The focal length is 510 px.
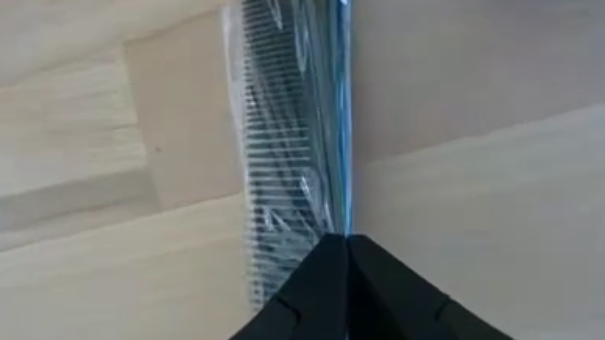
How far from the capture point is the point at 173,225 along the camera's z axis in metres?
0.135

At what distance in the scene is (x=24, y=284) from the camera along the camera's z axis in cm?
14.4

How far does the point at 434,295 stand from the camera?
0.250 ft

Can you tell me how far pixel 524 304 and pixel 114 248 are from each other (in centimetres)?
10.6

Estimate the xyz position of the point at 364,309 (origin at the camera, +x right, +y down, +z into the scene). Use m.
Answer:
(0.010, 0.023, 0.083)

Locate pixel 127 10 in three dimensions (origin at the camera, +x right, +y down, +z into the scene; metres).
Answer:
(-0.047, -0.043, 0.135)

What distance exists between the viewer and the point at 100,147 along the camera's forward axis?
0.138 meters

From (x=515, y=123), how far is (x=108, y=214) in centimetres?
10.7

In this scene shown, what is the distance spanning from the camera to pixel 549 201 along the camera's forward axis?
0.116m

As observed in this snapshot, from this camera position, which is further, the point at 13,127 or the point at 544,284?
the point at 13,127

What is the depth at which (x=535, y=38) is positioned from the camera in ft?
0.379

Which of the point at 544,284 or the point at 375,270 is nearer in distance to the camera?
the point at 375,270

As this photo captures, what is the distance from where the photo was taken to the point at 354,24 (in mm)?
123

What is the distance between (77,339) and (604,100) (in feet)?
0.488

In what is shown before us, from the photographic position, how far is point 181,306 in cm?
13.5

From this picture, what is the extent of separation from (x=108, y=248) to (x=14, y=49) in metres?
0.064

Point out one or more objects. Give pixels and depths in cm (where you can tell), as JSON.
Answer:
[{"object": "wooden table", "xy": [571, 164], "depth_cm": 11.5}, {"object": "clear plastic packet", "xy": [287, 70]}]

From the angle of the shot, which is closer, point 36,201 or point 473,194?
point 473,194
